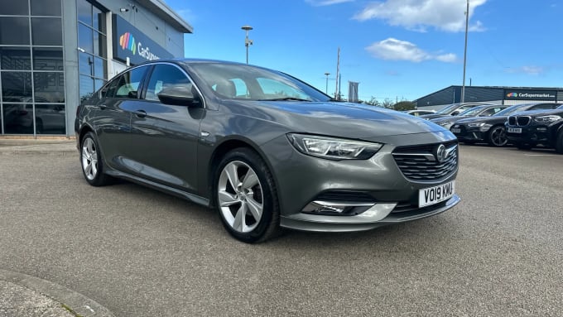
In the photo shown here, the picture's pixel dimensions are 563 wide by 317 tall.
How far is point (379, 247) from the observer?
318 centimetres

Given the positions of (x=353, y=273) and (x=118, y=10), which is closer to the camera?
(x=353, y=273)

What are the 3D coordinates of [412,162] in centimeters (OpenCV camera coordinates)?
(92, 3, 294)

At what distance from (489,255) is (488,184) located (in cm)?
322

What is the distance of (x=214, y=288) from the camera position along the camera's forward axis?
2.51 meters

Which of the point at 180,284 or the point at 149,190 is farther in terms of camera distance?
the point at 149,190

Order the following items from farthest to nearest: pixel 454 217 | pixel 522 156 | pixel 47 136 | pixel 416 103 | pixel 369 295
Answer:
1. pixel 416 103
2. pixel 47 136
3. pixel 522 156
4. pixel 454 217
5. pixel 369 295

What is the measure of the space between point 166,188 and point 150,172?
321 millimetres

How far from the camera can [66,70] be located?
14.2m

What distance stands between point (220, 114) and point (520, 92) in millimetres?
55196

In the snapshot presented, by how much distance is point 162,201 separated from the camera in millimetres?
4609

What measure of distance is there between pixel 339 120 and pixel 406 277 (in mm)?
1144

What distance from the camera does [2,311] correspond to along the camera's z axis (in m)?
2.08

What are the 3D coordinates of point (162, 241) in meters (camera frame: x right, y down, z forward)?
(-0.94, 0.66, 3.31)

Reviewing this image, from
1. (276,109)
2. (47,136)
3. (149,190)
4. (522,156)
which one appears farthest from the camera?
(47,136)

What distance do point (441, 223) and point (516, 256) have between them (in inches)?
32.5

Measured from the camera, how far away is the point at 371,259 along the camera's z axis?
295cm

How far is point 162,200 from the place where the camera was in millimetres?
4645

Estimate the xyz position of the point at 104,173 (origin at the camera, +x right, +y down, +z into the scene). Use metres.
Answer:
(-2.15, 0.18, 5.09)

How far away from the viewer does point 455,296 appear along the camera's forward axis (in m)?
2.41

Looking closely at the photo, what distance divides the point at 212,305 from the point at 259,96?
2004mm

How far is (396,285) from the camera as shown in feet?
8.41
